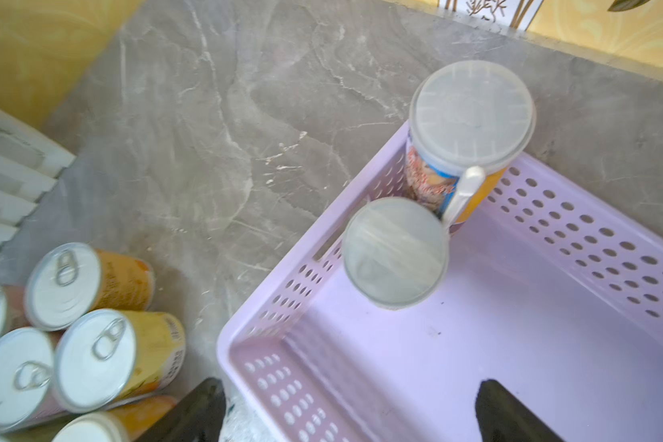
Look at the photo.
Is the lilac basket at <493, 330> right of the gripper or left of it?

right

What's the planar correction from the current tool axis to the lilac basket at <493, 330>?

right: 13.5cm; down: 9.2cm

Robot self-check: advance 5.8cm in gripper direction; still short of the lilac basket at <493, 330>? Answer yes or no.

yes

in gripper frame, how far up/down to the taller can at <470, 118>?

up: 7.7cm

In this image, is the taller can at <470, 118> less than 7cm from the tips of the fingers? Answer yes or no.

no

